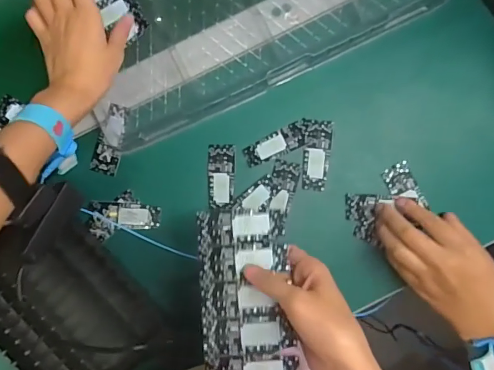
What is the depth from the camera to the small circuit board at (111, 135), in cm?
45.8
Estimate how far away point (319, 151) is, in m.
0.46
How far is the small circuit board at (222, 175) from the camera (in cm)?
45.7
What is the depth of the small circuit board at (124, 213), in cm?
45.6
